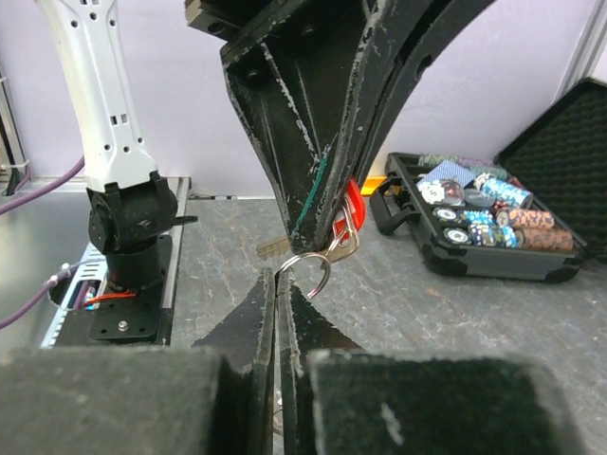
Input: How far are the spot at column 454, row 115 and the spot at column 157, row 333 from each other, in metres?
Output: Around 0.667 metres, point to point.
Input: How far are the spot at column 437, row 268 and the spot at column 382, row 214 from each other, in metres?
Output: Around 0.144 metres, point to point.
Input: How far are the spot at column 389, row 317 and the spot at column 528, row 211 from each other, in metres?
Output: Around 0.290 metres, point to point.
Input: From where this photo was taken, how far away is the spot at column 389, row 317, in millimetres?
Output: 502 millimetres from the camera.
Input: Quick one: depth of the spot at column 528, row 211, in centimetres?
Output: 62.2 centimetres or so.
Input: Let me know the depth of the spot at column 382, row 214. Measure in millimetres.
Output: About 683 millimetres from the camera.
